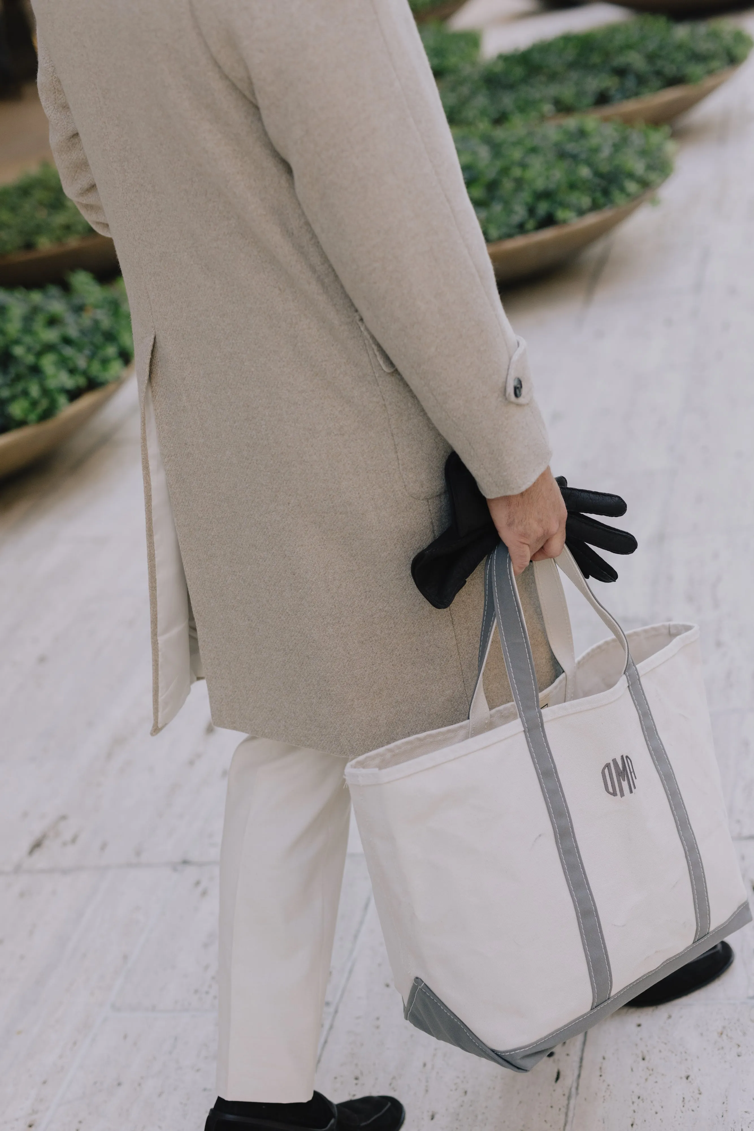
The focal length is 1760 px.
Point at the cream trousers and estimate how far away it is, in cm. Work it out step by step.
Pixel: (278, 915)
Opposite edges: (265, 1102), (288, 749)
Span in pixels = sqrt((288 - 265)**2 + (1102 - 749)**2) = 354 px
Actual span ~ 40.9 cm
Depth = focal length * actual span / span in pixels = 1760 * 40.9 / 354 = 203.3 cm
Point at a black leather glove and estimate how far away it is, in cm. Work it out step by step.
Pixel: (484, 535)
Opposite edges: (416, 556), (631, 535)
Span in pixels = sqrt((631 - 416)**2 + (556 - 535)**2) = 216 px
Actual span ~ 22.4 cm
Depth = focal length * actual span / span in pixels = 1760 * 22.4 / 216 = 182.5 cm
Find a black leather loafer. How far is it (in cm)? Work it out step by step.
Pixel: (688, 977)
Opposite edges: (632, 1008), (732, 951)
Span in pixels = sqrt((732 - 632)**2 + (1008 - 951)**2) = 115 px
Actual span ~ 14.8 cm
Depth = focal length * actual span / span in pixels = 1760 * 14.8 / 115 = 226.5 cm
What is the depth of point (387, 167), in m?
1.633
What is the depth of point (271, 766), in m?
2.019
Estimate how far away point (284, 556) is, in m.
1.854
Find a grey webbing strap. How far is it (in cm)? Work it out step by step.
Pixel: (548, 770)
Opposite edges: (498, 546), (603, 1001)
Span in pixels = sqrt((603 - 498)**2 + (1001 - 546)**2) = 467 px
Actual span ~ 49.5 cm
Depth = focal length * actual span / span in pixels = 1760 * 49.5 / 467 = 186.6 cm
